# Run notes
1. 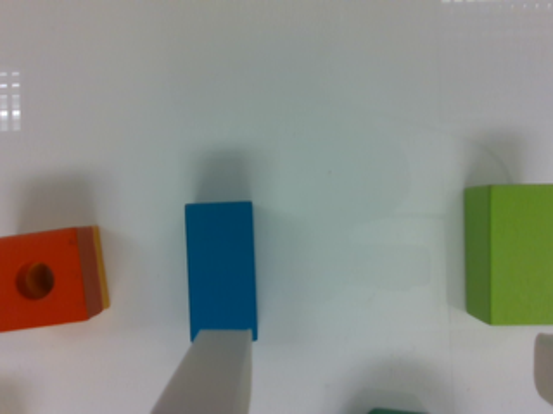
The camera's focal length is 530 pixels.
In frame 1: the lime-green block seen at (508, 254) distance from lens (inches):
9.0
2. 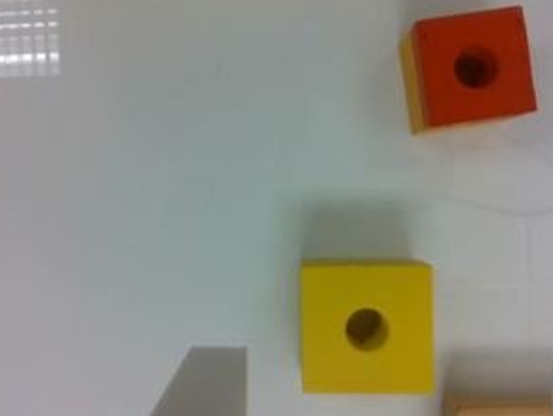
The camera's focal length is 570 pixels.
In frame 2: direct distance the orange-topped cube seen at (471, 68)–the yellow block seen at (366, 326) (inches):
4.4
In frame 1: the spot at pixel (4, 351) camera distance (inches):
9.9
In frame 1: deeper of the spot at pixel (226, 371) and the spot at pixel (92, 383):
spot at pixel (92, 383)
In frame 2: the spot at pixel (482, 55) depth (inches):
8.7
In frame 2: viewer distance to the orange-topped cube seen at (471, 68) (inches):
9.0
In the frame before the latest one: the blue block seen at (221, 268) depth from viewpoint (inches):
8.9
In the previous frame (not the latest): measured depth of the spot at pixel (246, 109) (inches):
10.0
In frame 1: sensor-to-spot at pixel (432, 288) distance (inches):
10.0
